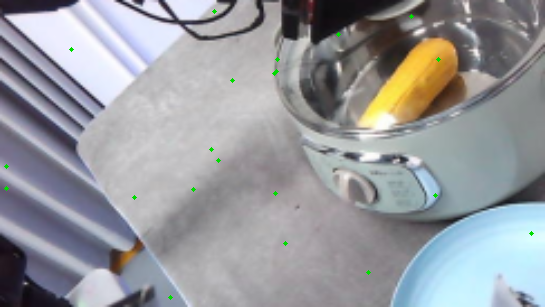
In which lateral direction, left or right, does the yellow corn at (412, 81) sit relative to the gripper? right
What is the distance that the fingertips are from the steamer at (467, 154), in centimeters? 23.8
